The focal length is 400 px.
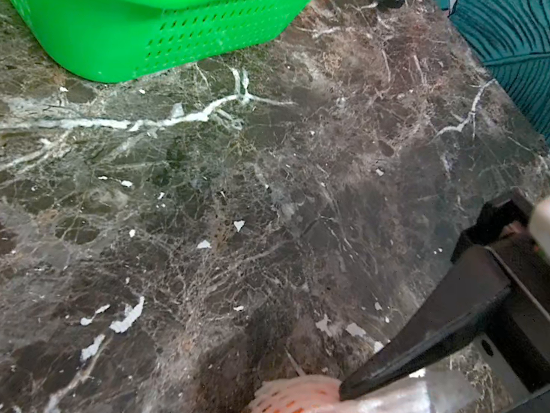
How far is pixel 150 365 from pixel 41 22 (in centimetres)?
17.5

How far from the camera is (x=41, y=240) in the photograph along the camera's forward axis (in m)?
0.20

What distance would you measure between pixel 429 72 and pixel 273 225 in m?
0.31

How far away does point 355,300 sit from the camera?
10.70 inches

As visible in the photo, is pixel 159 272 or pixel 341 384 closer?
pixel 341 384

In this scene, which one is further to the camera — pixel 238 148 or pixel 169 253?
pixel 238 148

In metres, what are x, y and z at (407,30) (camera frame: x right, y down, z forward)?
(0.155, -0.190, 0.491)

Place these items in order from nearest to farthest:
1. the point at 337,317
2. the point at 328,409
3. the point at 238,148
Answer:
the point at 328,409, the point at 337,317, the point at 238,148

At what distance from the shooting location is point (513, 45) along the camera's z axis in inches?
23.34

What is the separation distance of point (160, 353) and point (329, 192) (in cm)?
16.8

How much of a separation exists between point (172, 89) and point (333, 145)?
0.13m

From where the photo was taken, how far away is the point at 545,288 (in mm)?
146

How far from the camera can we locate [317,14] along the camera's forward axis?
0.41 m

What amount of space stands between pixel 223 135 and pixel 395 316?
0.17m

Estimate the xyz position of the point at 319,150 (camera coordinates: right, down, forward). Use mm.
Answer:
(34, -40, 324)

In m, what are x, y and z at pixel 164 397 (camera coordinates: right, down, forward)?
(-0.054, 0.087, 0.189)

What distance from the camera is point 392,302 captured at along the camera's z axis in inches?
11.34

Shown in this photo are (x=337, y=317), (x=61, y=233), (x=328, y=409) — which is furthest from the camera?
(x=337, y=317)

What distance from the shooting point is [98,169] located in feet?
0.75

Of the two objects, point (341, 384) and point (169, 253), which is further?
point (169, 253)

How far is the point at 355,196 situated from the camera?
32.0 cm

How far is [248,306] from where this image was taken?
9.15 inches

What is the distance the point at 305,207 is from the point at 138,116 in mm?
124
